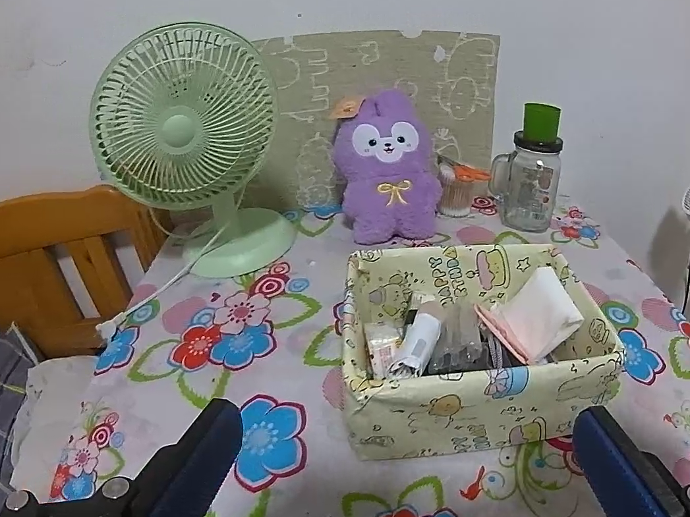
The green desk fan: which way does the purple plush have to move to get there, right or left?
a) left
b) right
a)
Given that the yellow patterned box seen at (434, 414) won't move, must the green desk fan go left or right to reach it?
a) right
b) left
a)
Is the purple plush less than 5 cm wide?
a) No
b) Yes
a)
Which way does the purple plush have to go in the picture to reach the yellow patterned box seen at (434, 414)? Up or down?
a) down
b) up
a)
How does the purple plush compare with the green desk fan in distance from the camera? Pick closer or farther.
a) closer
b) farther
b)
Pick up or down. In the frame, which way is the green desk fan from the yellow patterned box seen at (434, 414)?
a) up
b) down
a)
